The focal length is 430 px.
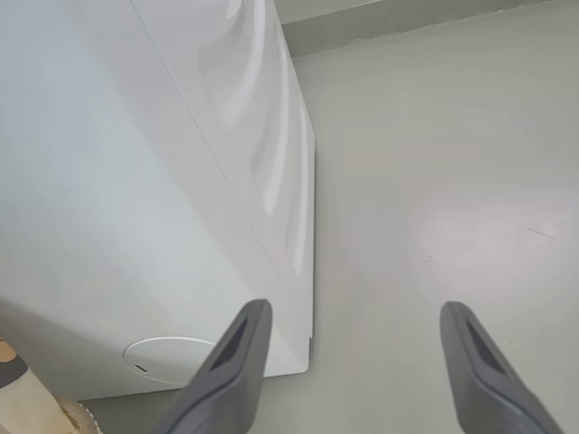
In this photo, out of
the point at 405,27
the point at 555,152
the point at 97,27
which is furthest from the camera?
the point at 405,27

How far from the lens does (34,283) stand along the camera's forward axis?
0.325 m

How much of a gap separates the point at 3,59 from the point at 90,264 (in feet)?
0.480

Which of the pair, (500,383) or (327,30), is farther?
(327,30)

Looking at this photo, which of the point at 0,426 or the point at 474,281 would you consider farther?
the point at 474,281

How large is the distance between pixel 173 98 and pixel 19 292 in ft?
0.655

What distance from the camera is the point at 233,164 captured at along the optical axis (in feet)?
1.058

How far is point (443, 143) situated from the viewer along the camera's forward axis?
25.02 inches

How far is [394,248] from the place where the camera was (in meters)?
0.525

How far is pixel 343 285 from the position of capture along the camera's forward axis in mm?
510

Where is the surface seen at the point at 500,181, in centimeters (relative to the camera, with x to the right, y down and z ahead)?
(28.1, -4.8, 54.6)

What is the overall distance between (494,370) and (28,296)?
35.1 centimetres

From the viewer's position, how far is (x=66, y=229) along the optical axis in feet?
0.911

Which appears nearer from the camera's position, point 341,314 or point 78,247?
point 78,247

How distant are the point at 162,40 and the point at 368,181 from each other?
1.401 ft

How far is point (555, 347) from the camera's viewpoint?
377 millimetres

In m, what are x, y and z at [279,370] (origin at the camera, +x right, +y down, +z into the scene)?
(-0.011, 0.153, 0.421)

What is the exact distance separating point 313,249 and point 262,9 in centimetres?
28.8

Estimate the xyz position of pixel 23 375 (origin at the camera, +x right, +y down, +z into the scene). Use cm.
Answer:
(-19.6, 11.7, 32.8)

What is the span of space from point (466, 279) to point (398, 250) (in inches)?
3.64

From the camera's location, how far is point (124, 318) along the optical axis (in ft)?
1.167

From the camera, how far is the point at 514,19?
824 mm

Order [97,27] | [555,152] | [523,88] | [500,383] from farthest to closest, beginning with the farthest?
[523,88]
[555,152]
[97,27]
[500,383]
